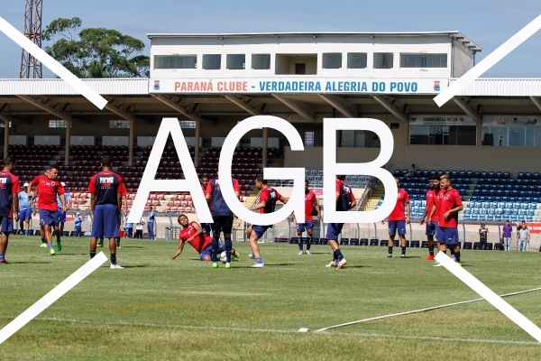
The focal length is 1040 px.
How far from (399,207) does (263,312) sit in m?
16.9

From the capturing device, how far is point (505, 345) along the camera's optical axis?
966 centimetres

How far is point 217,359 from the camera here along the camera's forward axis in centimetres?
845

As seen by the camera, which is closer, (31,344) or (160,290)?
(31,344)

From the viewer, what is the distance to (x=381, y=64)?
57406 millimetres

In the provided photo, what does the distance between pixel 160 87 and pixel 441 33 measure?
15718 mm

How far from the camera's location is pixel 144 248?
31.1 m

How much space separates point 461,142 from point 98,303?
47982mm

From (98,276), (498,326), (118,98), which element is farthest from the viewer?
(118,98)

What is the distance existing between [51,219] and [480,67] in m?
17.6

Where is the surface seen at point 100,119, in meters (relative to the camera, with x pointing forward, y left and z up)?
(67.25, 10.96, 3.93)

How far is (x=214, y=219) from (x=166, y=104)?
4336cm

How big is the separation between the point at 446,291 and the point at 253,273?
4.46 meters

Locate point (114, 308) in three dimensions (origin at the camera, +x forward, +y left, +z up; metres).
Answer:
(12.14, 1.82, -1.49)

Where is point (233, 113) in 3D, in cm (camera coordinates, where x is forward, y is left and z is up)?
(6322, 221, 407)

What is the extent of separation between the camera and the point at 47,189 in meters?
26.2

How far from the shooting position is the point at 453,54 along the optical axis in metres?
56.7

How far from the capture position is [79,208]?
56.2m

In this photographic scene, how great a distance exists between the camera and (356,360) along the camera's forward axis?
858 cm

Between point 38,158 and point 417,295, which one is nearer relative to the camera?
point 417,295

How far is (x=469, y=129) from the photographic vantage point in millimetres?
58781

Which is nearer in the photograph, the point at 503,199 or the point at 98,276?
the point at 98,276

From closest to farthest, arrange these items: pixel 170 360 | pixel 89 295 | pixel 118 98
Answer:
1. pixel 170 360
2. pixel 89 295
3. pixel 118 98
